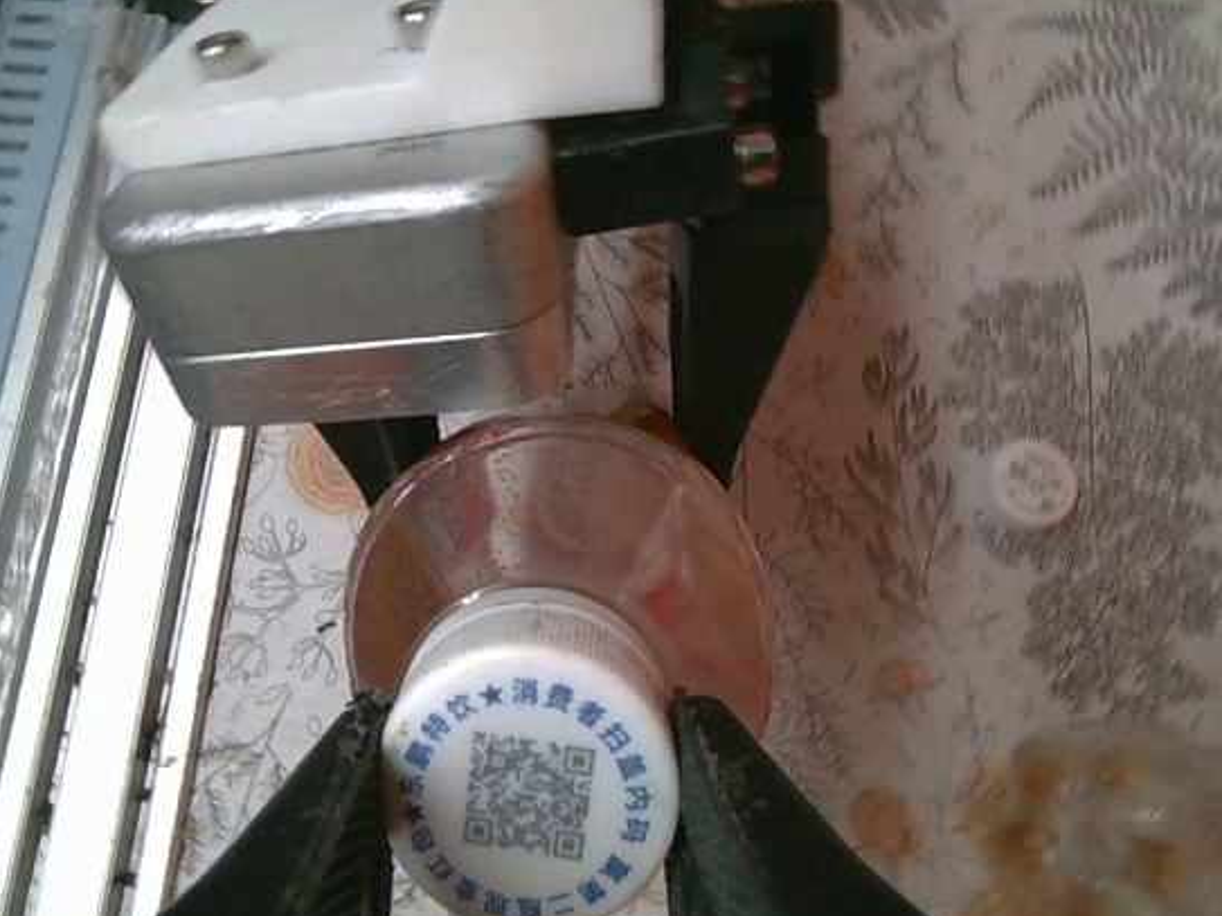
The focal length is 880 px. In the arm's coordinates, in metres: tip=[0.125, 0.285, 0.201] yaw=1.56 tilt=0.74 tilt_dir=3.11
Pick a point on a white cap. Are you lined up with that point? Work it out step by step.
White cap: pixel (534, 755)
Where the gripper would land, going straight down: (523, 745)
Error right in the picture ≈ 0.000 m
Error up in the picture ≈ -0.001 m
Picture right, in the arm's axes = (cos(yaw), sin(yaw)) = (cos(1.56), sin(1.56)) = (0.011, 1.000)
Picture up, in the arm's axes = (-sin(yaw), cos(yaw)) = (-1.000, 0.011)
Move = error right × picture right + error up × picture up = 0.000 × (0.011, 1.000) + (-0.001) × (-1.000, 0.011) = (0.001, 0.000) m
New position = tip + move = (0.125, 0.285) + (0.001, 0.000) = (0.126, 0.285) m
Length of the move = √(0.001² + 0.000²) = 0.001 m
Lined up (within 0.02 m)? 0.001 < 0.02, so yes
